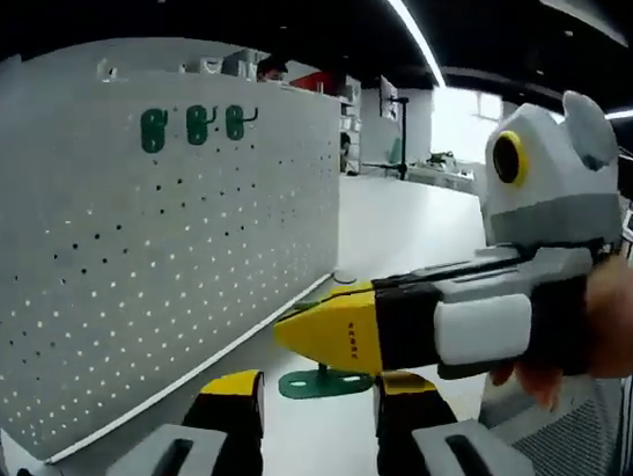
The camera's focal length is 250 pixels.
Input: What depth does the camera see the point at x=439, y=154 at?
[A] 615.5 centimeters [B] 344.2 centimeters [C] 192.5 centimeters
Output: [B] 344.2 centimeters
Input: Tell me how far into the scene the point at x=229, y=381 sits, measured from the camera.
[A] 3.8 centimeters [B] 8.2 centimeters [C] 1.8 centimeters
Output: [B] 8.2 centimeters
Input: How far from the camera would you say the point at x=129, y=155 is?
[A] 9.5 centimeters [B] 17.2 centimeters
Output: [B] 17.2 centimeters
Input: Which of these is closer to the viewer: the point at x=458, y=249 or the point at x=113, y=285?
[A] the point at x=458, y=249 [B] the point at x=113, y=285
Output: [B] the point at x=113, y=285
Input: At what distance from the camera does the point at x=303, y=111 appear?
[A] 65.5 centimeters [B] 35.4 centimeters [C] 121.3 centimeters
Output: [B] 35.4 centimeters
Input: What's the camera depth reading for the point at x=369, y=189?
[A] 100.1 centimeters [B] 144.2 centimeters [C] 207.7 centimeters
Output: [B] 144.2 centimeters
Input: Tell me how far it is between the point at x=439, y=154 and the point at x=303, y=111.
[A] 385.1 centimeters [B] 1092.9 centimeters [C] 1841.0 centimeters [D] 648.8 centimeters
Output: [A] 385.1 centimeters
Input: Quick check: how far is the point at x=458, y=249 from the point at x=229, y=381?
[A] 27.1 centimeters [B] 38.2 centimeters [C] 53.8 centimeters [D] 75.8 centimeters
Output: [D] 75.8 centimeters
